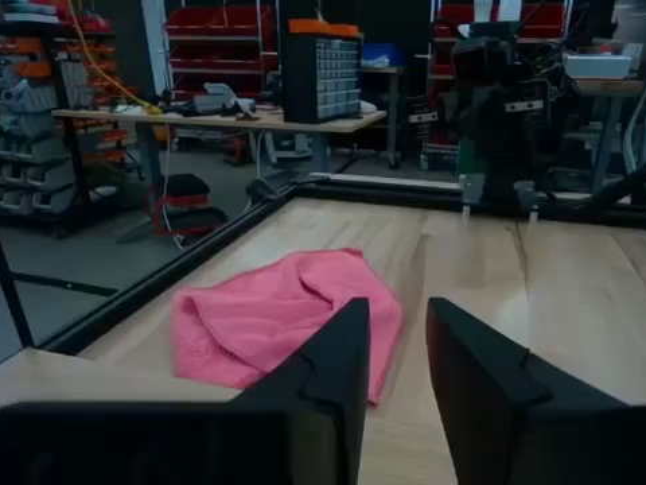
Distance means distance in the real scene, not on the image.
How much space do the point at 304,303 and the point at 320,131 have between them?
5.811ft

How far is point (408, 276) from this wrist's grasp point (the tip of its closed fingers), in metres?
0.41

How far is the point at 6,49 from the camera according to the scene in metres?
2.84

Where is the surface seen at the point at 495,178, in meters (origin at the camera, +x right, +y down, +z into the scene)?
(0.282, -0.105, 0.687)

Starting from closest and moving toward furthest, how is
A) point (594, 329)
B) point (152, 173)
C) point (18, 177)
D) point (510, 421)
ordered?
point (510, 421) → point (594, 329) → point (152, 173) → point (18, 177)

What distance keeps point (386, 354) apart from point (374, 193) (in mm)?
460

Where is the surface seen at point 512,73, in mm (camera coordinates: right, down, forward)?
(245, -219, 543)

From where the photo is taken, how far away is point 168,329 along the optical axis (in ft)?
1.39

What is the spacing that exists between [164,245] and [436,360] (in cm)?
303.4

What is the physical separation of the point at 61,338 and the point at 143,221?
320.9 centimetres

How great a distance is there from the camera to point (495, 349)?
0.07m

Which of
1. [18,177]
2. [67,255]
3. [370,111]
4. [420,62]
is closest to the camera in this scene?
[370,111]

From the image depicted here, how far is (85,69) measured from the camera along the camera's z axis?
122.26 inches

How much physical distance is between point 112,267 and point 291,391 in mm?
2883

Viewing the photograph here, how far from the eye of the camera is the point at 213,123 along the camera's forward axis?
2261mm

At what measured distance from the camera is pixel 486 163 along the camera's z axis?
69.2 cm

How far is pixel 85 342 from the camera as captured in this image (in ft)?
1.33

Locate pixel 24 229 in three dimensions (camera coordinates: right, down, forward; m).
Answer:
(-2.095, -0.090, 3.277)

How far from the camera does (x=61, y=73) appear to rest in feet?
9.70

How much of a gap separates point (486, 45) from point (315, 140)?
6.295 feet

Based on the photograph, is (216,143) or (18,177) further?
(216,143)

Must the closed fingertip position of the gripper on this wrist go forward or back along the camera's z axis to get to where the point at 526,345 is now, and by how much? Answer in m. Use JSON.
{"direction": "forward", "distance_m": 0.275}

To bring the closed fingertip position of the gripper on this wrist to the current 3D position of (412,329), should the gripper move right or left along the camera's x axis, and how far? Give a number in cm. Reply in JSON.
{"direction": "right", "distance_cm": 6.6}

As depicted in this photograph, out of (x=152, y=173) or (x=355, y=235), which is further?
(x=152, y=173)

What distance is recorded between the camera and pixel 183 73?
4.92 m

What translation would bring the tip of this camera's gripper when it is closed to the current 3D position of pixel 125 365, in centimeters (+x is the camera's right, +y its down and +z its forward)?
(-18.4, 8.3, 27.0)

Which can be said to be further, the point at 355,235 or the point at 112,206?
the point at 112,206
